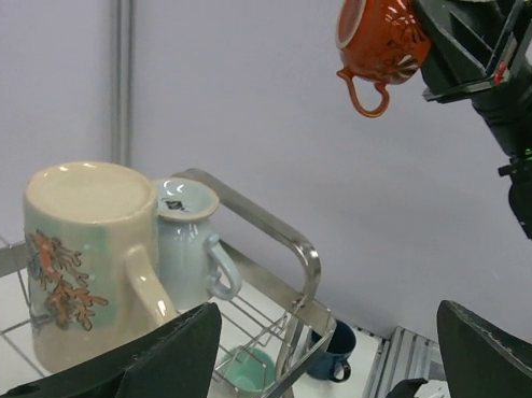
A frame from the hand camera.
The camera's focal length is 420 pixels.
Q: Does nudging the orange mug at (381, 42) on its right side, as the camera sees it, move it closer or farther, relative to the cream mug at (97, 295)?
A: Closer
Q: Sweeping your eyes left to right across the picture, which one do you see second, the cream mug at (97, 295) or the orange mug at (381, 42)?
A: The orange mug
